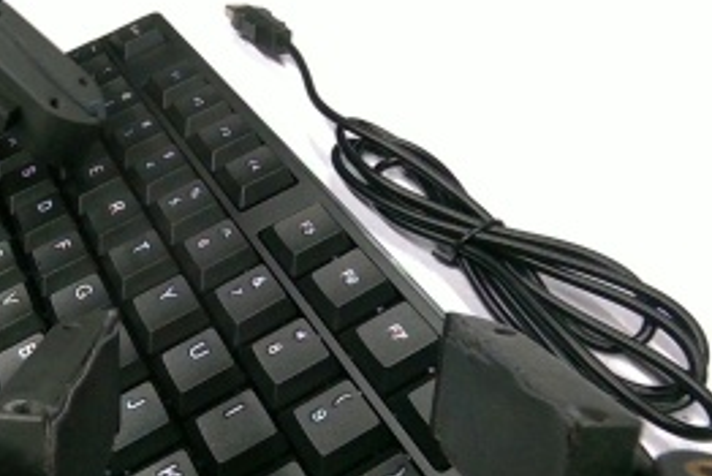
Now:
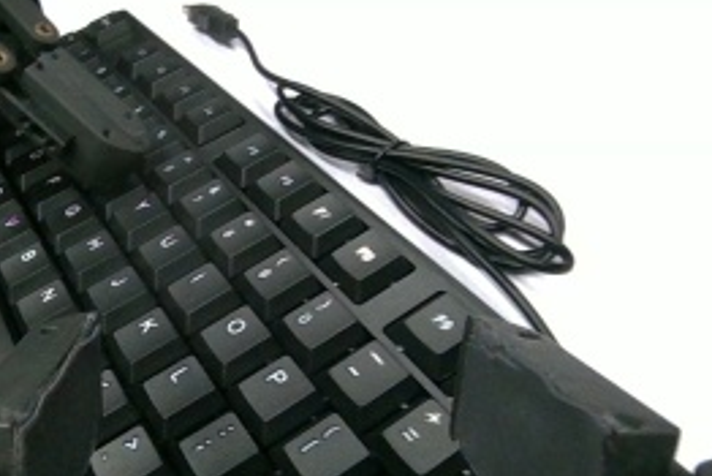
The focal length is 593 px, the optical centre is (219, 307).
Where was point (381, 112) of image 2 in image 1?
[462, 166]
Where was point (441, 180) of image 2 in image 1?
[544, 279]
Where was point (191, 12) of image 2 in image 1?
[235, 15]
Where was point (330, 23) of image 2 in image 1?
[400, 38]
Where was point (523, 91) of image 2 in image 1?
[642, 149]
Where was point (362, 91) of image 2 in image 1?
[439, 134]
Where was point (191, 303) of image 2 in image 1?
[225, 447]
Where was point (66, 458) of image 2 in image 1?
on the gripper
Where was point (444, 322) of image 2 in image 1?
out of view
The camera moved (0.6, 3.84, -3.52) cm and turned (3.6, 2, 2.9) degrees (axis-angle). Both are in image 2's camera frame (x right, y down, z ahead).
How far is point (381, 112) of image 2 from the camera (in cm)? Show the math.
Match in image 1: (462, 166)
Lens distortion: small
Without the rotation = (462, 166) rotated by (-3.6, -2, -2.9) degrees = (429, 195)
Shift in y = 195 − 112 = 83 px
Pixels from centre = 195 − 307 = -112 px
Depth = (focal length × move down − pixels from centre × move ahead) ÷ shift = (593 × 3.84 − (-112) × (-3.52)) ÷ 83 = (2277.12 − 394.24) ÷ 83 = 1882.88 ÷ 83 = 22.7 cm
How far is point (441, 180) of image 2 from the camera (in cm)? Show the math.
Match in image 1: (544, 279)
Lens distortion: small
Without the rotation = (544, 279) rotated by (-3.6, -2, -2.9) degrees = (516, 301)
Shift in y = 301 − 180 = 121 px
Pixels from centre = 301 − 307 = -6 px
Depth = (focal length × move down − pixels from centre × move ahead) ÷ shift = (593 × 3.84 − (-6) × (-3.52)) ÷ 121 = (2277.12 − 21.12) ÷ 121 = 2256 ÷ 121 = 18.6 cm
